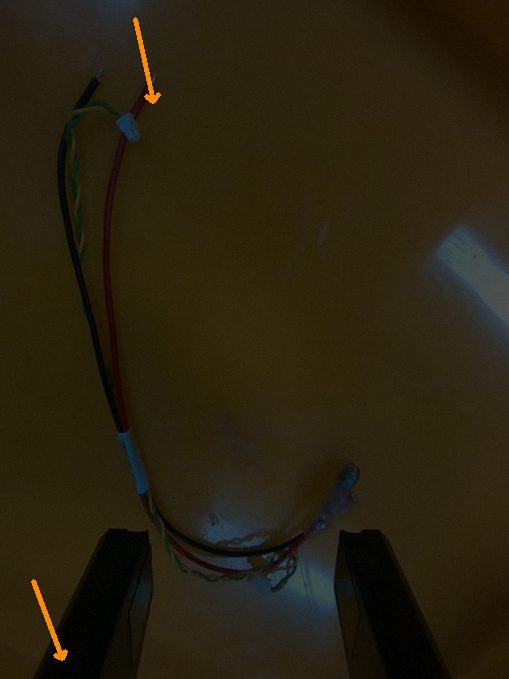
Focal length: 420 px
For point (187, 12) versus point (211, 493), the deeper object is point (211, 493).
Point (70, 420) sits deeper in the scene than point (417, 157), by 0.03 m.
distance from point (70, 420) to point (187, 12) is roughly 0.12 m
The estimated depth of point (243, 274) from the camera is 0.12 m.
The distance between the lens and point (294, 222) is 0.11 m.
